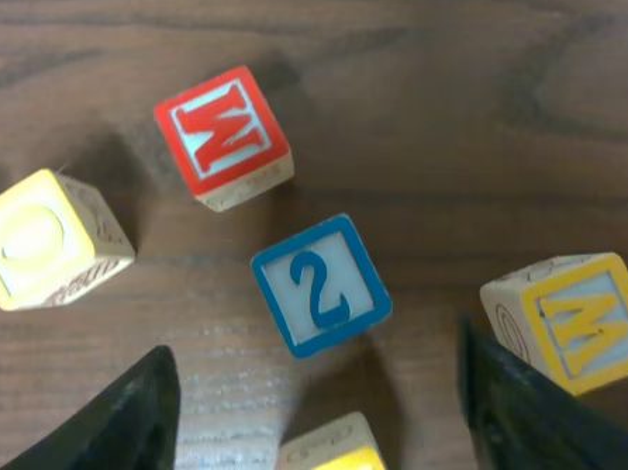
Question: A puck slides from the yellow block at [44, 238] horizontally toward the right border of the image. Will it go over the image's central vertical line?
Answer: yes

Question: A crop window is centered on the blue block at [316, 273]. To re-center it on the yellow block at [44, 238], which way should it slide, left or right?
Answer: left

